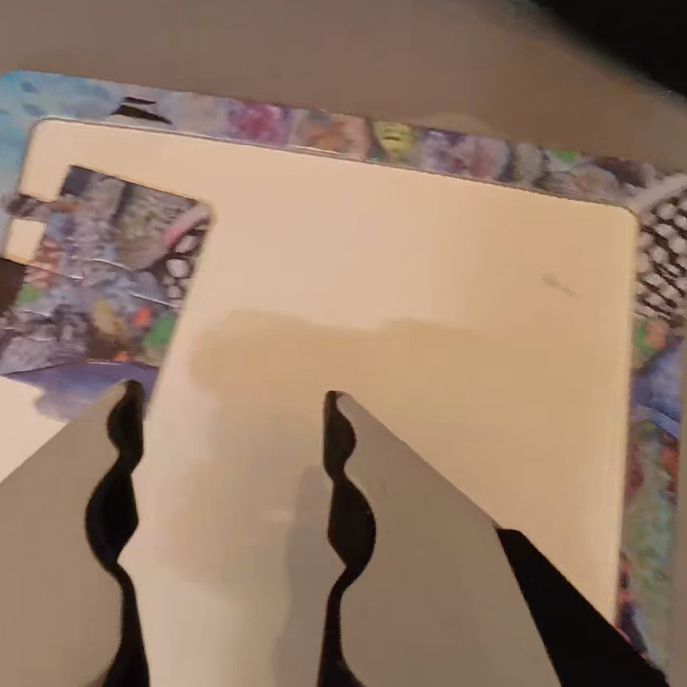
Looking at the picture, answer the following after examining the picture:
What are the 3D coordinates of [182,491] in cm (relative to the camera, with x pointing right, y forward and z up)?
(-4.6, 16.6, -4.2)

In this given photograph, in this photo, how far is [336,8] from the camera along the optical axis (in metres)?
0.226

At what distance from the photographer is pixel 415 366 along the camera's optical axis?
18.9cm

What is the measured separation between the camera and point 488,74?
226 mm

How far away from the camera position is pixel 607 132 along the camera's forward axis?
22.5 centimetres

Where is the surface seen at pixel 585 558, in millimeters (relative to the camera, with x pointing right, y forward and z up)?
(66, 179, -62)

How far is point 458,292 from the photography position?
0.199 metres

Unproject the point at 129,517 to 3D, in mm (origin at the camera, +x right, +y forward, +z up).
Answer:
(-36, 96, -29)

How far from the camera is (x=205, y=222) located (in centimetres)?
19.4

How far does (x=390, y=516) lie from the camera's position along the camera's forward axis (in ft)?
0.315

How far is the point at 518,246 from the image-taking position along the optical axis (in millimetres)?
207

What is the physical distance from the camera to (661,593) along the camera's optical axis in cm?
17.9
